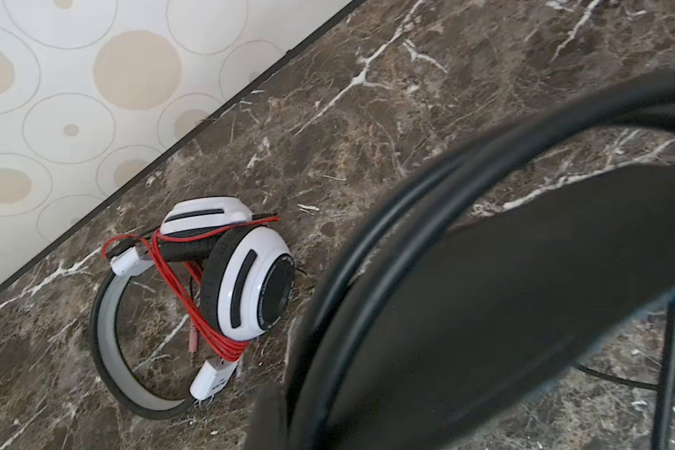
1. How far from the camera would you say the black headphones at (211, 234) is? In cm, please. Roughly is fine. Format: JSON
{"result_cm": 37}
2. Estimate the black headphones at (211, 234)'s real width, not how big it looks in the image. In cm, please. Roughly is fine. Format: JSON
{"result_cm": 16}
